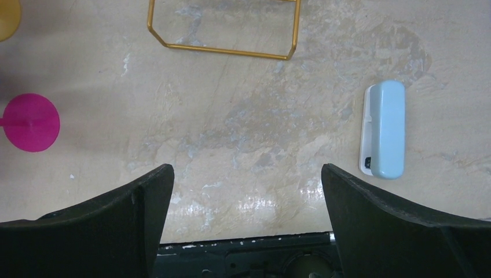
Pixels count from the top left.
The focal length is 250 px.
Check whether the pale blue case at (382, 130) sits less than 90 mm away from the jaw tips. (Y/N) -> N.
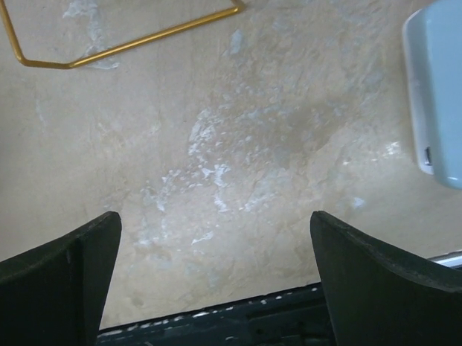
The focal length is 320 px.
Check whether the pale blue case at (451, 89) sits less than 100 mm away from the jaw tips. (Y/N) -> N.
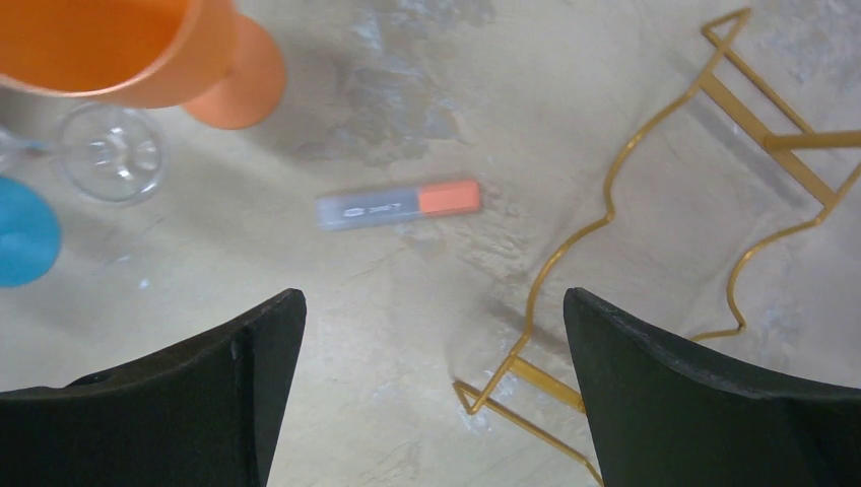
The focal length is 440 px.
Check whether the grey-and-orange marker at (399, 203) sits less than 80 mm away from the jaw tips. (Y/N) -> N.
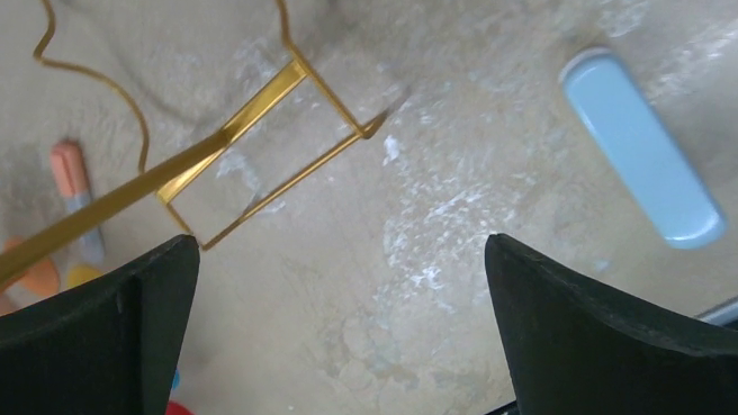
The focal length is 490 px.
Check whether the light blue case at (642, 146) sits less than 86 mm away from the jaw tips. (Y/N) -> N.
